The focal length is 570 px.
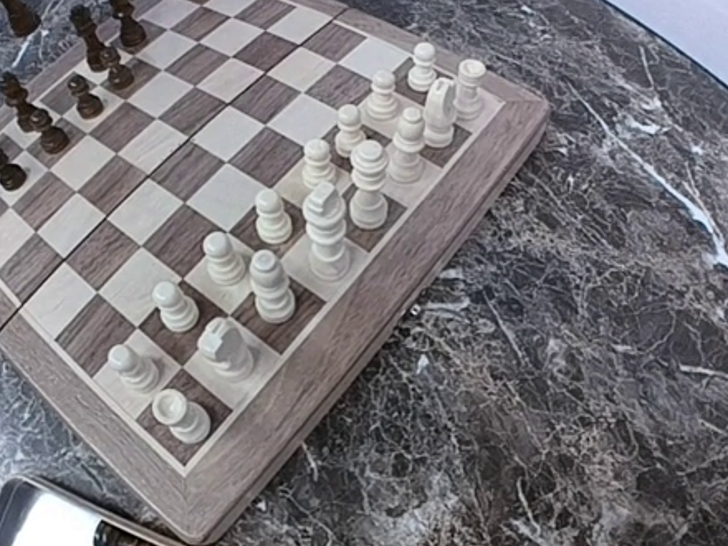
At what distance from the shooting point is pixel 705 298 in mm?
276

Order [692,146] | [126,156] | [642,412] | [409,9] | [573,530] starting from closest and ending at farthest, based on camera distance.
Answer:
[573,530]
[642,412]
[126,156]
[692,146]
[409,9]

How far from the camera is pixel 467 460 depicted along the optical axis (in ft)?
0.78

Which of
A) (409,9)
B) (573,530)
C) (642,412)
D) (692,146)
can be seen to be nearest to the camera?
(573,530)

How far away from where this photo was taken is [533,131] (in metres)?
0.29

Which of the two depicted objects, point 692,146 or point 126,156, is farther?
point 692,146

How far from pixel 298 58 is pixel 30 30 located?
0.16 metres

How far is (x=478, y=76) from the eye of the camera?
269 millimetres

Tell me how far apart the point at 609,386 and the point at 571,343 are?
0.093ft

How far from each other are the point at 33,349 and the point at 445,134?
0.743 feet

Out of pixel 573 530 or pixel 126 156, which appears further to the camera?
pixel 126 156

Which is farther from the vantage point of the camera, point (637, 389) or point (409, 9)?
point (409, 9)

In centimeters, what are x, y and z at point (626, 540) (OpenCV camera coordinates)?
(12.1, 11.7, 21.9)

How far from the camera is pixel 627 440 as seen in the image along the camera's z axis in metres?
0.24

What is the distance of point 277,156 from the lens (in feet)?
0.92

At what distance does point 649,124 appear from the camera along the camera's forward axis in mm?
333

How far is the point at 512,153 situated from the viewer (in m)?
0.29

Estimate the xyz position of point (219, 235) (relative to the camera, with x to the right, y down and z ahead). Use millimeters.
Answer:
(-59, -16, 228)

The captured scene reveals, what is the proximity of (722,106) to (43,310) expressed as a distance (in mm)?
449

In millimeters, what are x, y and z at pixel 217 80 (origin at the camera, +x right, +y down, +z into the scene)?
(-83, -113, 310)

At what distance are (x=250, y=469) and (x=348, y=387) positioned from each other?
0.06 m

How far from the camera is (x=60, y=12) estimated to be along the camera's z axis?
39.7cm

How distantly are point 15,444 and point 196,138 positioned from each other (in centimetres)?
18.5
